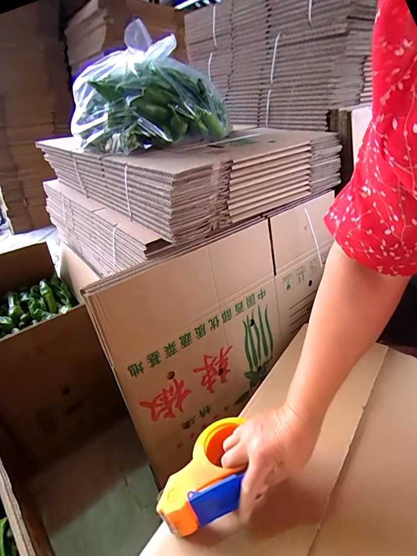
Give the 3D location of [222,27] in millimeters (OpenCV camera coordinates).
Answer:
(50, -900, 1115)

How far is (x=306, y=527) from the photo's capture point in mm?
391

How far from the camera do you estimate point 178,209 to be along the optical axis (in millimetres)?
650

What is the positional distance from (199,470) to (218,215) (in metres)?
0.515

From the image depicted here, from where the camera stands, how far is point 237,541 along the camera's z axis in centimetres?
39.2

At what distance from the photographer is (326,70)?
923mm

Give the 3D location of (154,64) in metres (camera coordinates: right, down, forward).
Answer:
(-0.132, -0.522, 0.755)

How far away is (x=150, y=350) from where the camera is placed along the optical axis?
2.314 ft

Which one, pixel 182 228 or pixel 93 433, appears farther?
pixel 93 433

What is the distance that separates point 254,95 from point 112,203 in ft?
2.220

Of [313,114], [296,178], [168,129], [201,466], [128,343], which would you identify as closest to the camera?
[201,466]

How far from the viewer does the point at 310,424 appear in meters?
0.375

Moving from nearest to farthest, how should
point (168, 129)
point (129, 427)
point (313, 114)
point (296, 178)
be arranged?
1. point (168, 129)
2. point (296, 178)
3. point (313, 114)
4. point (129, 427)

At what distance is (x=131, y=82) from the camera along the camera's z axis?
0.704m

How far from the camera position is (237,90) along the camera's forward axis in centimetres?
118.1

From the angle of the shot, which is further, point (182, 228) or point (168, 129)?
point (168, 129)

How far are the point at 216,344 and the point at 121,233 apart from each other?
1.240ft

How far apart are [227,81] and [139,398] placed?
1172 millimetres

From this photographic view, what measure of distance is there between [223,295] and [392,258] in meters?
0.521

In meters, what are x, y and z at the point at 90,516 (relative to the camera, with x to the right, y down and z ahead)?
(-0.330, 0.668, 0.865)

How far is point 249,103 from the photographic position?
113.4 centimetres

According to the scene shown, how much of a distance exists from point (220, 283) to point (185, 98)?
465mm

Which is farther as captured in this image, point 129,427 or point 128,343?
point 129,427
